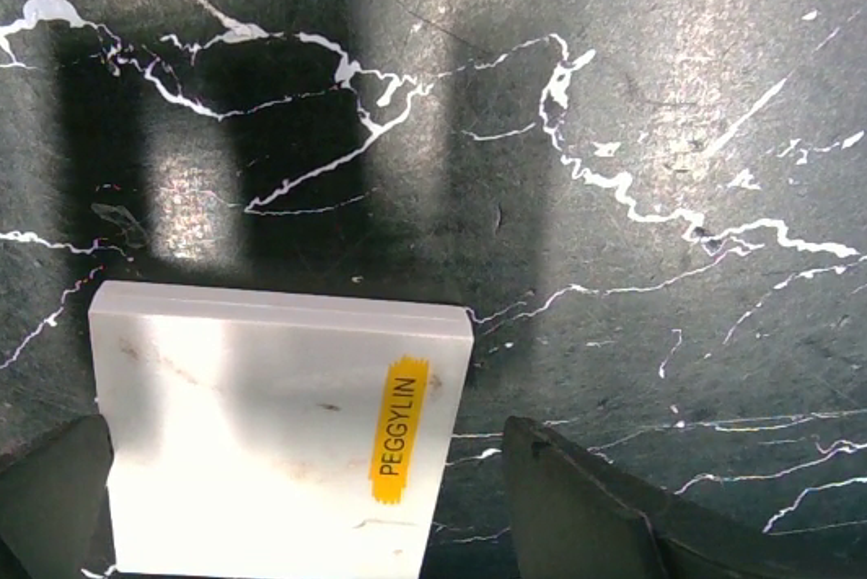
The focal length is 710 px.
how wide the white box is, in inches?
About 2.9 inches across.

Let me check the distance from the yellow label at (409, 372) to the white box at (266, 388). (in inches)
roughly 1.2 inches

